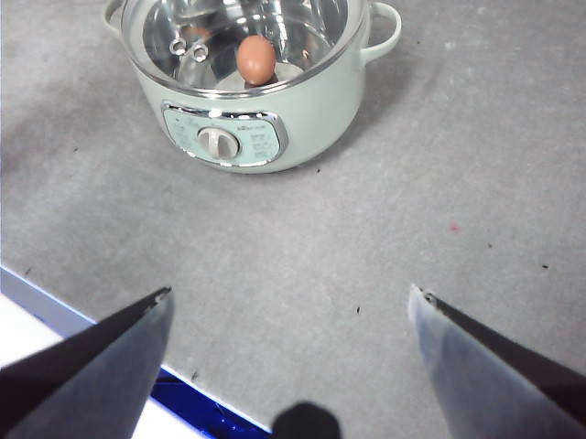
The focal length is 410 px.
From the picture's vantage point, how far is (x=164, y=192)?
472mm

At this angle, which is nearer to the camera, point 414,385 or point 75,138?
point 414,385

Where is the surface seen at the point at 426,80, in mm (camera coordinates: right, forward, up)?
(158, 520, 173)

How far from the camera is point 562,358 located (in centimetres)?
36.2

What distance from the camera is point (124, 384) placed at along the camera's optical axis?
0.10 meters

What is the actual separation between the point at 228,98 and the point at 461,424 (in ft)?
1.02

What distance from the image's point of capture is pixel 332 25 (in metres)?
0.44

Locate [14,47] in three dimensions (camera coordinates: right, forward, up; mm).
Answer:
(-421, 605, 252)

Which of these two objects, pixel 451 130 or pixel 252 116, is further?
pixel 451 130

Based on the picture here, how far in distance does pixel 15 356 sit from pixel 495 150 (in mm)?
540

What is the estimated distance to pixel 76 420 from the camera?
79 millimetres

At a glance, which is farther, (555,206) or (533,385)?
(555,206)

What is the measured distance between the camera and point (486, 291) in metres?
0.39

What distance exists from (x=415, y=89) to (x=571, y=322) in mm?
309

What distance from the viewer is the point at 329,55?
0.37 meters

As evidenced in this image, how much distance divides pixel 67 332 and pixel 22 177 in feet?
0.69

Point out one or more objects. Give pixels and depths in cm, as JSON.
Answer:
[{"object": "egg", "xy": [257, 57], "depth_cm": 43.6}]

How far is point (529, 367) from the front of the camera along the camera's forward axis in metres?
0.09
